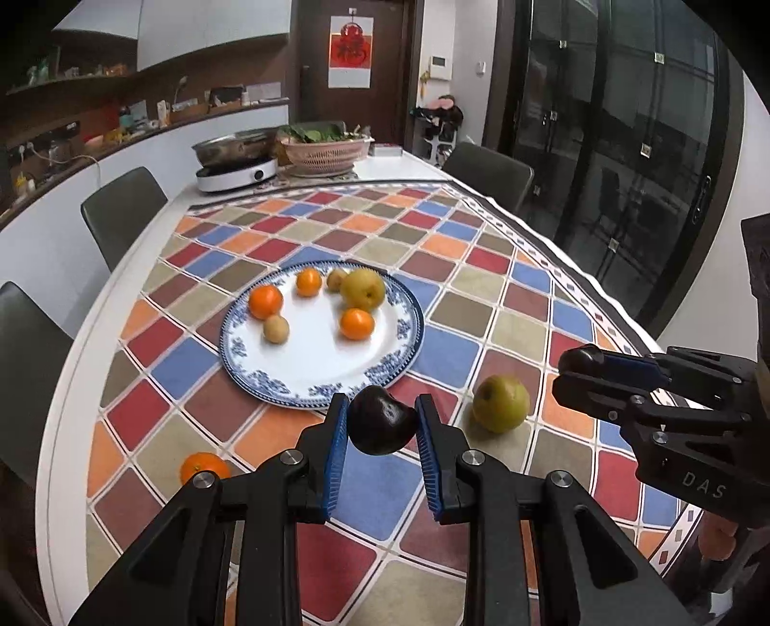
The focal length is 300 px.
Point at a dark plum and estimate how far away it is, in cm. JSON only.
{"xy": [381, 426], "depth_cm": 10.7}
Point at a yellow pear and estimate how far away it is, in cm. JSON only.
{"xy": [362, 289], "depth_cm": 30.5}
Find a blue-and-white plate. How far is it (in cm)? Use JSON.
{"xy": [308, 371], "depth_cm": 26.8}
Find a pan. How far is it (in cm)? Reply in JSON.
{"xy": [236, 149], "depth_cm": 58.6}
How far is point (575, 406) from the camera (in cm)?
12.4
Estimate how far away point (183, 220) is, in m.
0.541
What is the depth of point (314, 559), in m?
0.153
